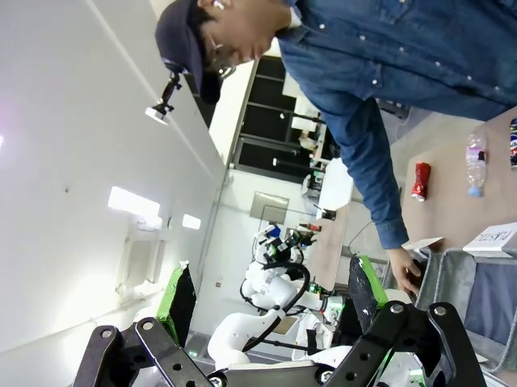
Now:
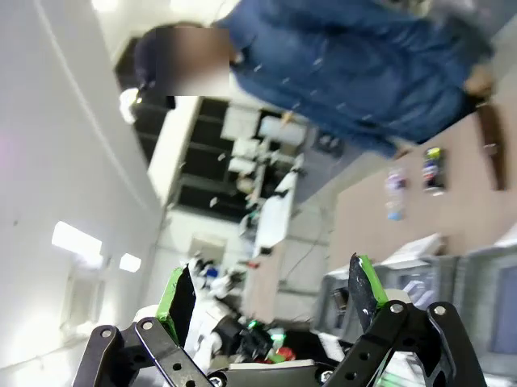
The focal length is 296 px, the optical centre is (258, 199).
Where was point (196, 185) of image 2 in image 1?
[257, 144]
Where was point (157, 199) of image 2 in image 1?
[220, 157]
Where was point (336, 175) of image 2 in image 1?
[402, 136]
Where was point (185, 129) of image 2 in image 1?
[245, 87]
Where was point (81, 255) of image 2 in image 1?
[141, 216]
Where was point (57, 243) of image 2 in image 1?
[114, 206]
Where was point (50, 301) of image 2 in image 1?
[106, 264]
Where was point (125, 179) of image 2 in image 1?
[184, 139]
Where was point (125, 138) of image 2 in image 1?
[183, 100]
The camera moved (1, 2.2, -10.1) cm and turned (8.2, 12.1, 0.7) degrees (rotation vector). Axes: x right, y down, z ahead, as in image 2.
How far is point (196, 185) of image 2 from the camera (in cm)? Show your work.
Match in image 1: (257, 144)
Lens distortion: small
With the camera's turn undone = (257, 144) rotated by (-8.2, -12.1, -0.7) degrees = (194, 187)
Parallax in x = 194 - 196 = -2 px, too small to triangulate
Depth by eye ≈ 607.3 cm
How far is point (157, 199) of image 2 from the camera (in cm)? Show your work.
Match in image 1: (220, 157)
Lens distortion: small
With the camera's turn undone = (220, 157) rotated by (-8.2, -12.1, -0.7) degrees = (154, 200)
Parallax in x = 154 - 157 = -3 px, too small to triangulate
Depth by eye ≈ 514.5 cm
